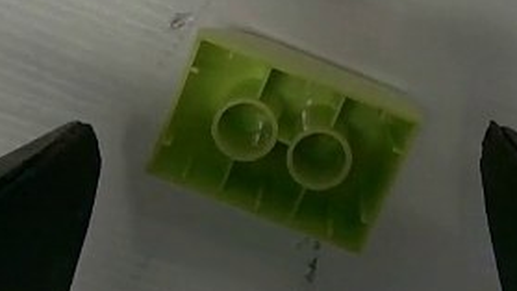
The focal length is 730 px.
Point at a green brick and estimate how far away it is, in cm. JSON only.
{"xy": [275, 132], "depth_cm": 14.5}
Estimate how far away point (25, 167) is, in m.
0.116
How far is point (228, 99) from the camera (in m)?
0.145
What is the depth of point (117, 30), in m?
0.162
